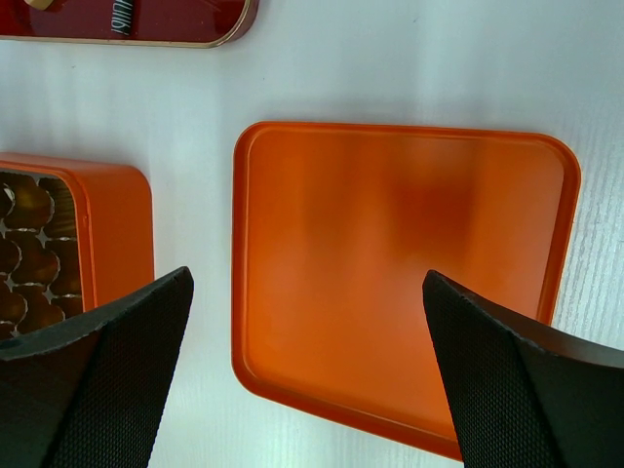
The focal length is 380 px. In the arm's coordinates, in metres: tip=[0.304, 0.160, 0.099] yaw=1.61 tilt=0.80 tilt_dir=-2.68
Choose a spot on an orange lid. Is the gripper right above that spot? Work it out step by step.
Orange lid: at (349, 210)
Spot straight below the gripper: (364, 243)
Gap right in the image: about -0.009 m
Gap up in the image: about 0.019 m
Image right, in the arm's axes = (cos(yaw), sin(yaw)) = (cos(1.61), sin(1.61)) = (-0.039, 0.999)
Image up, in the arm's axes = (-sin(yaw), cos(yaw)) = (-0.999, -0.039)
Move = gap right * image right + gap up * image up = -0.009 * (-0.039, 0.999) + 0.019 * (-0.999, -0.039) = (-0.019, -0.010) m
Target = tip + move = (0.304, 0.160) + (-0.019, -0.010) = (0.285, 0.150) m
Length of the move = sqrt((-0.019)^2 + (-0.010)^2) = 0.021 m
Lined up (within 0.02 m)? 0.021 >= 0.02, so no
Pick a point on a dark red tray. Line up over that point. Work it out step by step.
Dark red tray: at (189, 23)
Spot straight below the gripper: (364, 243)
Gap right in the image: about -0.115 m
Gap up in the image: about 0.134 m
Image right, in the arm's axes = (cos(yaw), sin(yaw)) = (cos(1.61), sin(1.61)) = (-0.039, 0.999)
Image up, in the arm's axes = (-sin(yaw), cos(yaw)) = (-0.999, -0.039)
Move = gap right * image right + gap up * image up = -0.115 * (-0.039, 0.999) + 0.134 * (-0.999, -0.039) = (-0.129, -0.120) m
Target = tip + move = (0.304, 0.160) + (-0.129, -0.120) = (0.175, 0.040) m
Length of the move = sqrt((-0.129)^2 + (-0.120)^2) = 0.176 m
Lined up already (within 0.02 m)? 0.176 >= 0.02, so no
